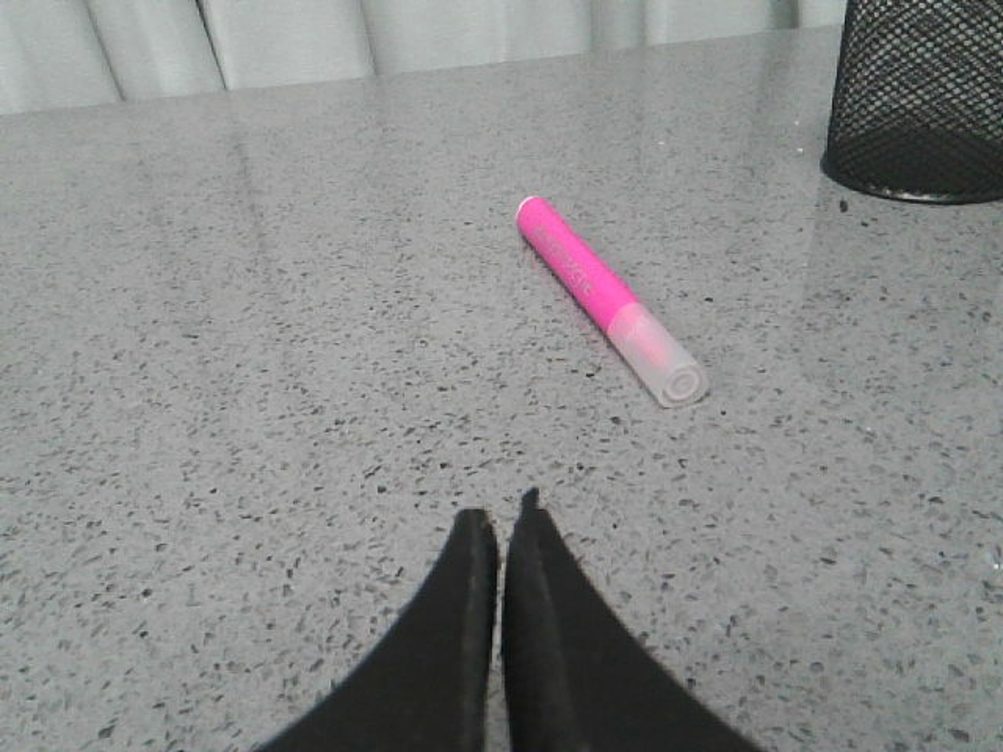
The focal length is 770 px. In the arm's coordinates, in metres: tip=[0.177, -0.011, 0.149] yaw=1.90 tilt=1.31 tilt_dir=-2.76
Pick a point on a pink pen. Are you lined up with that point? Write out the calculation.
Pink pen: pixel (604, 296)
Where the gripper would land, going straight down: (535, 732)
Gap right in the image ≈ 0.027 m
Gap up in the image ≈ 0.135 m
Image right, in the arm's axes = (cos(yaw), sin(yaw)) = (cos(1.90), sin(1.90)) = (-0.323, 0.946)
Image up, in the arm's axes = (-sin(yaw), cos(yaw)) = (-0.946, -0.323)
Move = gap right * image right + gap up * image up = 0.027 * (-0.323, 0.946) + 0.135 * (-0.946, -0.323) = (-0.136, -0.018) m
New position = tip + move = (0.177, -0.011) + (-0.136, -0.018) = (0.041, -0.029) m
Distance to move = sqrt((-0.136)^2 + (-0.018)^2) = 0.137 m
Lined up (within 0.02 m)? 0.137 >= 0.02, so no
